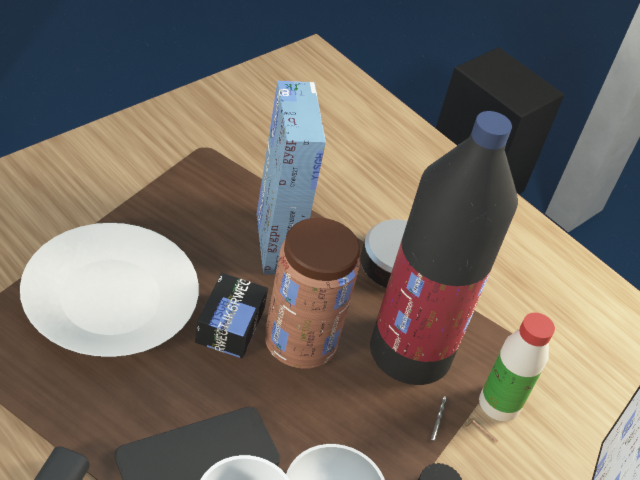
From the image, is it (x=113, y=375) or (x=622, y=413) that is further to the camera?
(x=113, y=375)

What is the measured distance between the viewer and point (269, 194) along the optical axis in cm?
105.1

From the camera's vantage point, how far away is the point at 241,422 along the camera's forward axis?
0.945 metres

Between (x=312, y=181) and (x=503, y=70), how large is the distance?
4.989 ft

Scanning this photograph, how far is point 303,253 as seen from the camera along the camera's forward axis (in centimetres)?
91.2

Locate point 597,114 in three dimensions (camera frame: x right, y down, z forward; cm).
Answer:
(64.0, -28.9, 231.0)

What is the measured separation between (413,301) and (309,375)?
5.64 inches

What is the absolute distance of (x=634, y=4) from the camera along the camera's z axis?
132.18 inches

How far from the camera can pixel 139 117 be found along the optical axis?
48.60 inches

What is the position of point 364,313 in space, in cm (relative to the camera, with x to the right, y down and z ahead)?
(4.8, 7.9, 107.2)

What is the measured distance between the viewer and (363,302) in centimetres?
108.2

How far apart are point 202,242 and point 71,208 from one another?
0.151 m

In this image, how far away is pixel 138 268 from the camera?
1061mm

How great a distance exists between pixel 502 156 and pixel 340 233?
0.177 m

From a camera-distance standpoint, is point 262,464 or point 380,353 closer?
point 262,464

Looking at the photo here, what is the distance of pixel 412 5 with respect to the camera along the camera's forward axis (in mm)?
3142
